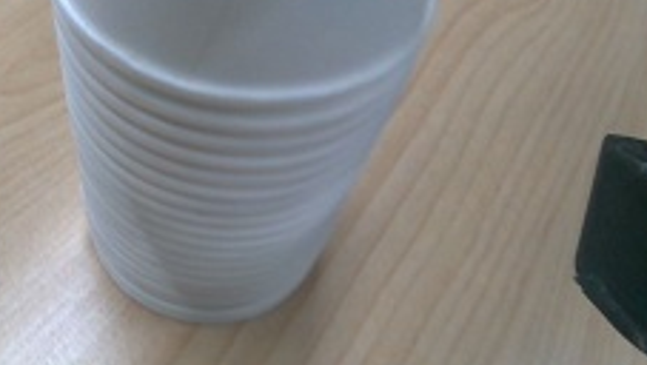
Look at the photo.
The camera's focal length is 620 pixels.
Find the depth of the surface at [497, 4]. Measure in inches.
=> 11.1 inches
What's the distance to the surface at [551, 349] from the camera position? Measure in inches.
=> 7.7 inches
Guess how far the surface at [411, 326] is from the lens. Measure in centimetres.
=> 18.9 centimetres
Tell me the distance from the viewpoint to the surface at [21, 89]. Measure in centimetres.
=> 20.0 centimetres
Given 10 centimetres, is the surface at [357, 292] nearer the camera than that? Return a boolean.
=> false
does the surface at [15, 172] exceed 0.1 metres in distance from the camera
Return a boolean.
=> true
